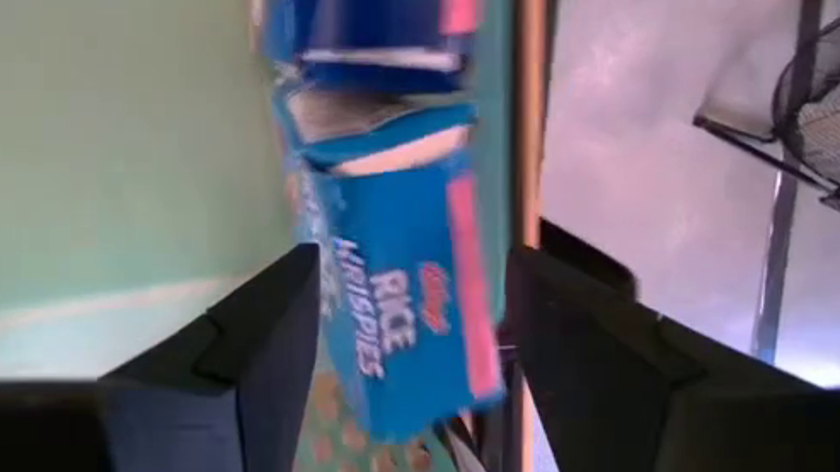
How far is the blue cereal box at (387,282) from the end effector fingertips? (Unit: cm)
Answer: 1.6 centimetres
